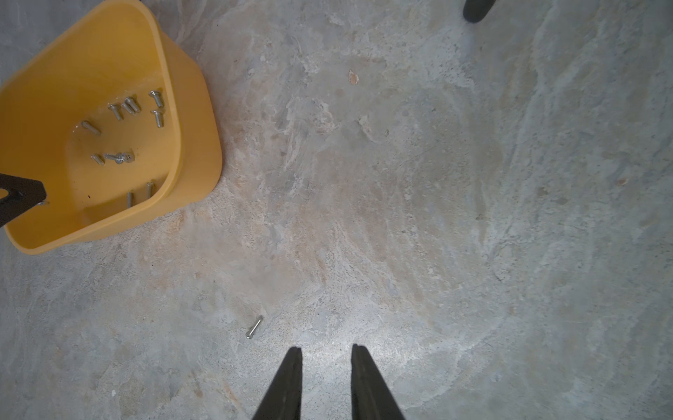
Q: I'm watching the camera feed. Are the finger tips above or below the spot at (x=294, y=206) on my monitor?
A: below
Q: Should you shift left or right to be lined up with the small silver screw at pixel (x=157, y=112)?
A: left
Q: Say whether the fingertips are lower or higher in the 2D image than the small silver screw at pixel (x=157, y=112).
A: lower
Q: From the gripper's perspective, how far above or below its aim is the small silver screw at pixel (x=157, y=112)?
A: up 7.2 cm
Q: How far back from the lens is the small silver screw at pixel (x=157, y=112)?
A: around 26.1 cm
